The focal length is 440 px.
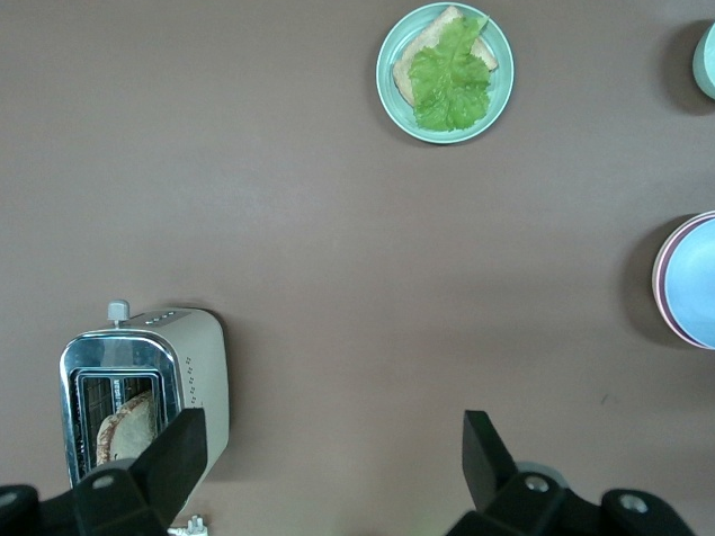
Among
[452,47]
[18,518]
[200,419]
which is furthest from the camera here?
[452,47]

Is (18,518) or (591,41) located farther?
(591,41)

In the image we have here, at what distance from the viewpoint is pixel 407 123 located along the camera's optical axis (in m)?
0.65

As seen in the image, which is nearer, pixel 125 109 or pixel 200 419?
pixel 200 419

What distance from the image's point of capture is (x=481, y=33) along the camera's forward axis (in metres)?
0.63

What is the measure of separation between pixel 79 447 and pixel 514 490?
2.025 feet

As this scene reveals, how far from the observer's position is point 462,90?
629 millimetres

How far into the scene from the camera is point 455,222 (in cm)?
67.1

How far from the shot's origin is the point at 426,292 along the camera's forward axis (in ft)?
2.24

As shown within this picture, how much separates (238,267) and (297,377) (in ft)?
0.66

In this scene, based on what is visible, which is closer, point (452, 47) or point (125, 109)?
point (452, 47)

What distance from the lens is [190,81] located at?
668mm

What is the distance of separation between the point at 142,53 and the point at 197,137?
151 mm

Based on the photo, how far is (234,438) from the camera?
71.7cm

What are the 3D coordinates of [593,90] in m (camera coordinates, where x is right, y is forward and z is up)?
(0.353, 0.645, 0.265)

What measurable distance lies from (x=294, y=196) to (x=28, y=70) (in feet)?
1.49

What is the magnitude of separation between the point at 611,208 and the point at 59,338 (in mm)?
904

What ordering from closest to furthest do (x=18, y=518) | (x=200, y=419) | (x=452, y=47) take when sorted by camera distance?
(x=18, y=518) → (x=200, y=419) → (x=452, y=47)

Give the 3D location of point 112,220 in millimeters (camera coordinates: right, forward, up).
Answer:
(-390, 693, 76)

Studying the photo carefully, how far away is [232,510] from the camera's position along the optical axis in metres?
0.73

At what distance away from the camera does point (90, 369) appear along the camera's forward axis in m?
0.53

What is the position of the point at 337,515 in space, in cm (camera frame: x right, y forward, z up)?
(-3.4, 72.1, -41.3)

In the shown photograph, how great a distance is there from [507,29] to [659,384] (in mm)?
597
